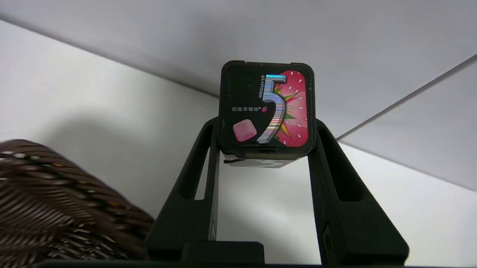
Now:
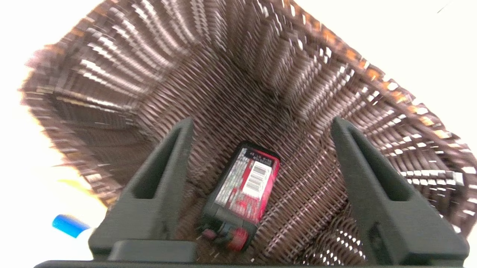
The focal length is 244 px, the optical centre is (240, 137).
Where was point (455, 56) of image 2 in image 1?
[367, 166]
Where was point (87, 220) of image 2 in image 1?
out of view
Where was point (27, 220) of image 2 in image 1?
out of view
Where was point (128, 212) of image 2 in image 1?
on the gripper
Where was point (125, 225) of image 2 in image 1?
on the gripper
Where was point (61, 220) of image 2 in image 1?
out of view
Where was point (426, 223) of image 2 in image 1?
on the gripper
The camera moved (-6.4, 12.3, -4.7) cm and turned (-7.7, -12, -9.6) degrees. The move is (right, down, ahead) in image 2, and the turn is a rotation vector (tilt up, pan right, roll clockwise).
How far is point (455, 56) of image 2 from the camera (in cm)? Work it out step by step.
Same point in image 1: (367, 166)
Lens distortion: small
Without the rotation = (367, 166) rotated by (7.7, 12, 9.6) degrees = (433, 163)
Shift in y = 163 - 56 = 107 px
Pixels from centre = 163 - 137 = 26 px
Depth = (focal length * move down - pixels from centre * move ahead) / shift = (244 * 12.3 - 26 * (-4.7)) / 107 = (3001.2 - (-122.2)) / 107 = 3123.4 / 107 = 29.2 cm
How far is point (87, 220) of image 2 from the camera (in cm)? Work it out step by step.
Same point in image 1: out of view, so can't triangulate
Estimated depth ~ 27.4 cm
